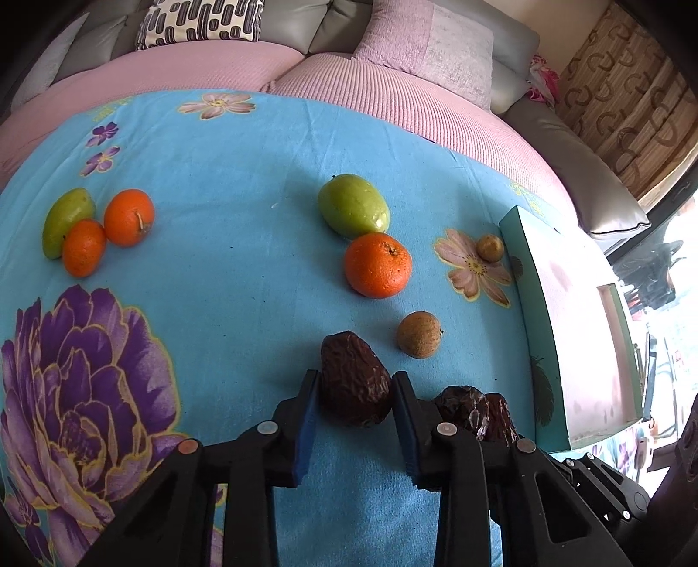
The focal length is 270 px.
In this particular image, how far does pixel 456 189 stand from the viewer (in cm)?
25.3

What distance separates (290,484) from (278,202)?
0.17 meters

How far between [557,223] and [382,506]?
470 millimetres

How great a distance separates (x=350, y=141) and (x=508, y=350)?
238mm

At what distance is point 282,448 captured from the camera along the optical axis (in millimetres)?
72

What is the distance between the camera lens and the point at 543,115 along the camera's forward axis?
580mm

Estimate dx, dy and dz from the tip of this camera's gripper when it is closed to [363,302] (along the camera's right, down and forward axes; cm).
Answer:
(0.6, -3.8, 2.5)

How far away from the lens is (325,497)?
0.10 m

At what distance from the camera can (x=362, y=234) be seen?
0.529 feet

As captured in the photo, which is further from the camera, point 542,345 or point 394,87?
point 394,87

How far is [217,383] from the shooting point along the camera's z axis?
0.11m

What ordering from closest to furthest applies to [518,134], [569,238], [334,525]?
[334,525]
[569,238]
[518,134]

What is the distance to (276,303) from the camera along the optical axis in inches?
5.40

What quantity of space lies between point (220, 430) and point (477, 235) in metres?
0.25

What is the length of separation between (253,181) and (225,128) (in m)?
0.09

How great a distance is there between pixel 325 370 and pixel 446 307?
0.10m

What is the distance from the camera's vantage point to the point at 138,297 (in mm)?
110

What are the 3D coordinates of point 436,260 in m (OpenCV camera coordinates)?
(0.062, -0.036, 0.193)

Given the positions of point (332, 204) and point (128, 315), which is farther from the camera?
point (332, 204)

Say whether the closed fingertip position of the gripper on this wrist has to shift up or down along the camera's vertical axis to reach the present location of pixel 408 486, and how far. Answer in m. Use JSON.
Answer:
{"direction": "down", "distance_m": 0.058}

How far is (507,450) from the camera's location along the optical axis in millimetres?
69

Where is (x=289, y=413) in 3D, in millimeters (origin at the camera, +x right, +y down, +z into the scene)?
(-23, 37, 87)

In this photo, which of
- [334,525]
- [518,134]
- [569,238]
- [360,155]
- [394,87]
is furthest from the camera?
[518,134]

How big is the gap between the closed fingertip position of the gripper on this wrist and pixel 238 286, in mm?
77

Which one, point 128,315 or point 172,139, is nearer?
point 128,315

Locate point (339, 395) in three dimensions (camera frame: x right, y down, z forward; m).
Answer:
(-0.006, 0.036, 0.105)

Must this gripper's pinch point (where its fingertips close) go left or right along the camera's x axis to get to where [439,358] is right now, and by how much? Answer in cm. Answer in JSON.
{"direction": "right", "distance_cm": 5.2}
